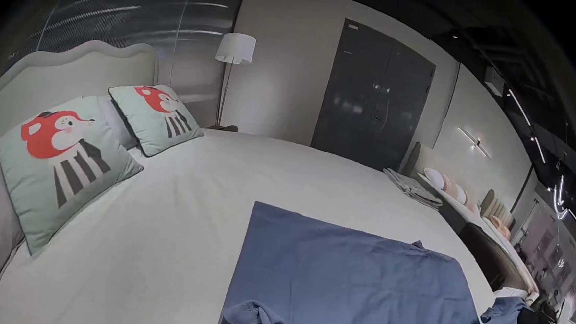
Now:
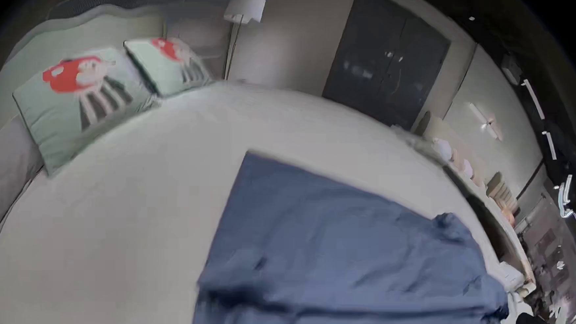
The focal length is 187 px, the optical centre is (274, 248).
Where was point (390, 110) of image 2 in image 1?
[380, 145]
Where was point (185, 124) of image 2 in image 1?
[163, 206]
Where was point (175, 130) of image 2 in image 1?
[151, 217]
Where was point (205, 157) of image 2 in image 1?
[181, 269]
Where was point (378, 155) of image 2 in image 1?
[375, 222]
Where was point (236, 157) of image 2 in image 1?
[215, 269]
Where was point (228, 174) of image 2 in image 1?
[205, 300]
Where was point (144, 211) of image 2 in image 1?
out of view
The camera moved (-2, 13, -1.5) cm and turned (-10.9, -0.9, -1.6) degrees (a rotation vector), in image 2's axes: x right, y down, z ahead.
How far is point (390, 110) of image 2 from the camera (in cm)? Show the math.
Match in image 1: (380, 145)
Lens distortion: too large to triangulate
Estimated depth ≈ 184.4 cm
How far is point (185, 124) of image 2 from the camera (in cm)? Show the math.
Match in image 1: (163, 206)
Lens distortion: too large to triangulate
Estimated depth ≈ 34.2 cm
